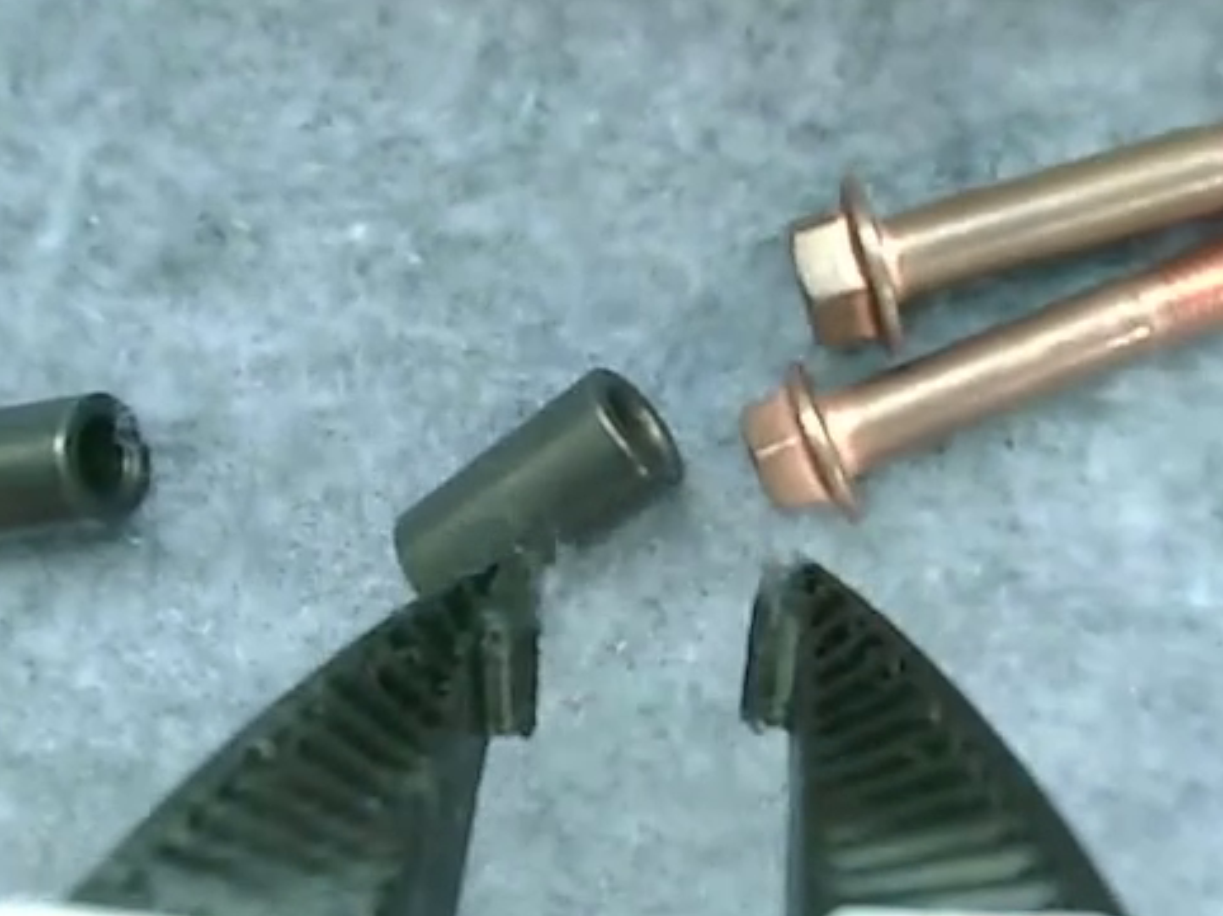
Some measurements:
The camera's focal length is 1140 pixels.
**Question:** What's the real length of the dark sleeve, longest dimension? Use inches. Answer in JSON.
**Answer:** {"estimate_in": 1.5}

**Question:** Judging by the image, how wide do you think the dark sleeve is? Use inches. Answer in JSON.
**Answer:** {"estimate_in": 0.6}

**Question:** Find the depth of the dark sleeve. Use inches. Answer in JSON.
**Answer:** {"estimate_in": 5.4}

